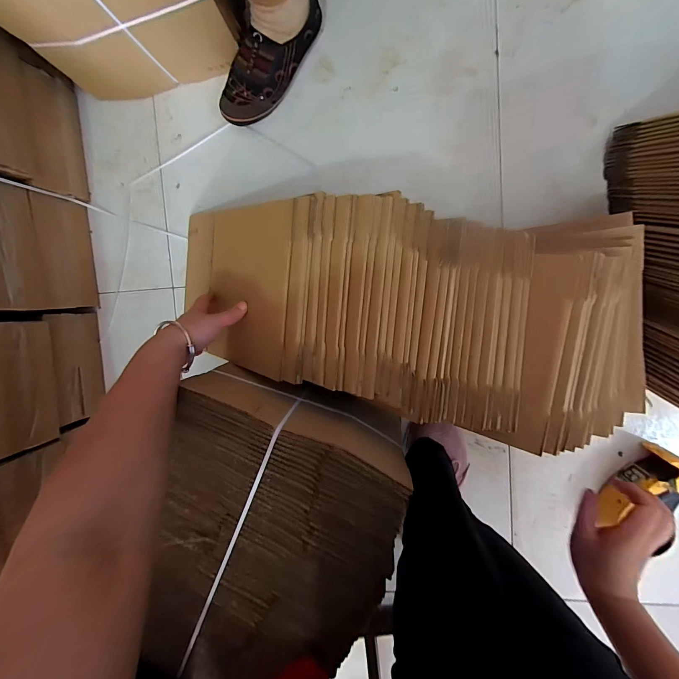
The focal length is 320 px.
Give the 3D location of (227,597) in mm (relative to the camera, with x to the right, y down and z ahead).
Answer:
(-134, 304, 396)

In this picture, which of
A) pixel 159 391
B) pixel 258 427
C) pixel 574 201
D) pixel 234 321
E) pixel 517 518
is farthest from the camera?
pixel 517 518

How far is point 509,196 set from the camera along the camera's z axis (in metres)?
0.523

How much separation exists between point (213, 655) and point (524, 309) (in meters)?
0.564

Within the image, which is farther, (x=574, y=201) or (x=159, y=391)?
(x=574, y=201)

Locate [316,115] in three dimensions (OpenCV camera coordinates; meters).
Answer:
(-0.041, -0.388, 0.540)

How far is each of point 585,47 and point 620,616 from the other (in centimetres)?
75.9

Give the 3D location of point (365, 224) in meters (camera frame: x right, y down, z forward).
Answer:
(0.030, -0.136, 0.375)

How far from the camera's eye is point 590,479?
1.861ft

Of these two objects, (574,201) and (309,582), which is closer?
(309,582)

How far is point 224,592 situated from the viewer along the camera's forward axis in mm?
397

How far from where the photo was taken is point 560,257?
359 millimetres

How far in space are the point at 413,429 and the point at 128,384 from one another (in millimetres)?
441

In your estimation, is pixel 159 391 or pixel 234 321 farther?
pixel 234 321

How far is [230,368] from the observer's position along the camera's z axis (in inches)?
19.31

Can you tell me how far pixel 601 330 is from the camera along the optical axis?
0.386 m

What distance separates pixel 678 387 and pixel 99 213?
976 mm

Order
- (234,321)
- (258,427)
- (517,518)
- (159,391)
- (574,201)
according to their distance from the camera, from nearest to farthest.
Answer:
(159,391) → (258,427) → (234,321) → (574,201) → (517,518)

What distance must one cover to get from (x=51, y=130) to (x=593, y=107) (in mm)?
888

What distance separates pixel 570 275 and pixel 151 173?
0.693 meters

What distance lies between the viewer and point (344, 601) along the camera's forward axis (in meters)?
0.379

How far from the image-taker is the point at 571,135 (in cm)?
49.0

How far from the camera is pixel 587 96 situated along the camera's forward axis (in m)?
0.483
